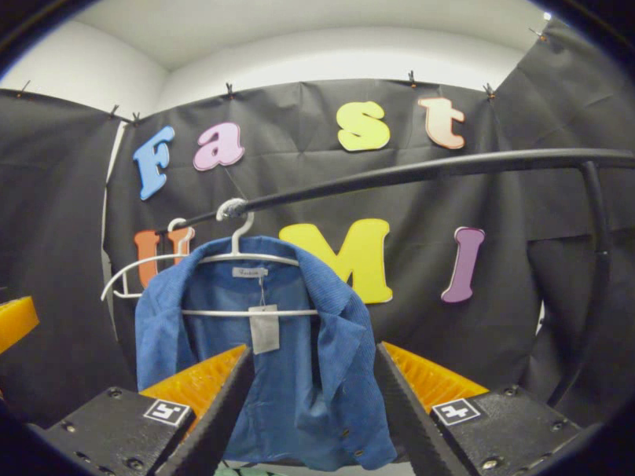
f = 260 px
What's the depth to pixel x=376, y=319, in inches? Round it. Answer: Approx. 30 in.
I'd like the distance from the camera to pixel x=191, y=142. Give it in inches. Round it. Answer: Approx. 34 in.
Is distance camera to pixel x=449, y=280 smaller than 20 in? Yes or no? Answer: No.
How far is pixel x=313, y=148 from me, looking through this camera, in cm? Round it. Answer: Approx. 86 cm.
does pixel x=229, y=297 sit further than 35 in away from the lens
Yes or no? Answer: No.
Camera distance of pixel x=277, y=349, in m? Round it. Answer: Approx. 0.39 m.
